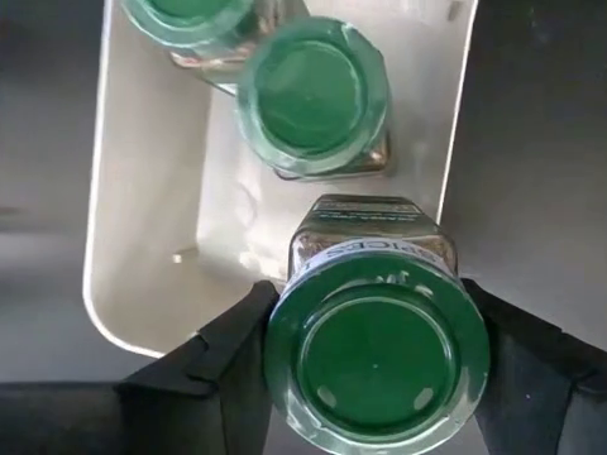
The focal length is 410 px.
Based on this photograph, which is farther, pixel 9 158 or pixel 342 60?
pixel 9 158

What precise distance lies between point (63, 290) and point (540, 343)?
282 mm

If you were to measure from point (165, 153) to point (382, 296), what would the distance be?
0.516 ft

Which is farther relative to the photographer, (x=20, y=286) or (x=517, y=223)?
(x=20, y=286)

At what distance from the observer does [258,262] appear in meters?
0.237

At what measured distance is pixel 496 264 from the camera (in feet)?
0.691

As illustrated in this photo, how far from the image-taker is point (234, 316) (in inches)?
3.25

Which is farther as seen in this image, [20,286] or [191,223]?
[20,286]

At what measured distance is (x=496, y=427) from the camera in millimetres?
77

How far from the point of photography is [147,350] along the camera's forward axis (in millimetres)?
167

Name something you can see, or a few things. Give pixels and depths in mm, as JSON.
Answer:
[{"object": "green-lidded spice jar", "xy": [374, 360], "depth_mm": 76}]

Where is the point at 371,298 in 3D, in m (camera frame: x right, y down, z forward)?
(0.013, 0.013, 0.075)

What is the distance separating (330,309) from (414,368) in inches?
0.76

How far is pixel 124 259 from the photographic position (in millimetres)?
184

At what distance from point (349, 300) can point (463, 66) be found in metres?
0.173

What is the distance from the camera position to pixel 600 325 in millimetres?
201

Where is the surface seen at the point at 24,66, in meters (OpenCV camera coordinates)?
(-0.175, -0.102, 0.266)

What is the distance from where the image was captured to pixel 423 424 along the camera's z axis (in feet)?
0.248
